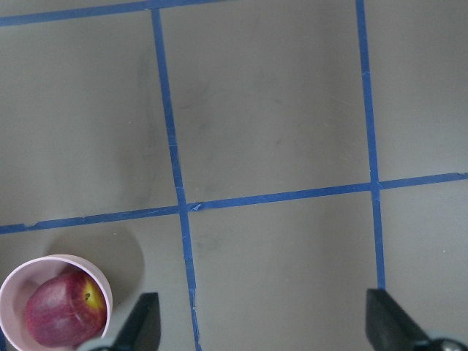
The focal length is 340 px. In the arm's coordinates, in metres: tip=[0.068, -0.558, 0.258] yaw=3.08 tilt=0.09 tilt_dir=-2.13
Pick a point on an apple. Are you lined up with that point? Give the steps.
Apple: at (66, 314)
Going straight down, the gripper lands at: (238, 219)
Error right in the picture: about -0.179 m
Error up in the picture: about -0.081 m
Picture right, in the arm's axes = (cos(yaw), sin(yaw)) = (cos(3.08), sin(3.08)) = (-0.998, 0.062)
Picture up, in the arm's axes = (-sin(yaw), cos(yaw)) = (-0.062, -0.998)
Move = error right * picture right + error up * picture up = -0.179 * (-0.998, 0.062) + (-0.081) * (-0.062, -0.998) = (0.184, 0.070) m
Goal = tip + move = (0.068, -0.558) + (0.184, 0.070) = (0.252, -0.488) m
Distance to move = sqrt(0.184^2 + 0.070^2) = 0.197 m
Lined up (within 0.02 m)? 0.197 >= 0.02, so no
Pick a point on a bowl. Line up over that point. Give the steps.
Bowl: at (25, 279)
Going straight down, the gripper lands at: (238, 219)
Error right in the picture: about -0.245 m
Error up in the picture: about -0.058 m
Picture right, in the arm's axes = (cos(yaw), sin(yaw)) = (cos(3.08), sin(3.08)) = (-0.998, 0.062)
Picture up, in the arm's axes = (-sin(yaw), cos(yaw)) = (-0.062, -0.998)
Move = error right * picture right + error up * picture up = -0.245 * (-0.998, 0.062) + (-0.058) * (-0.062, -0.998) = (0.248, 0.043) m
Goal = tip + move = (0.068, -0.558) + (0.248, 0.043) = (0.316, -0.515) m
Distance to move = sqrt(0.248^2 + 0.043^2) = 0.252 m
Already lined up (within 0.02 m)? 0.252 >= 0.02, so no
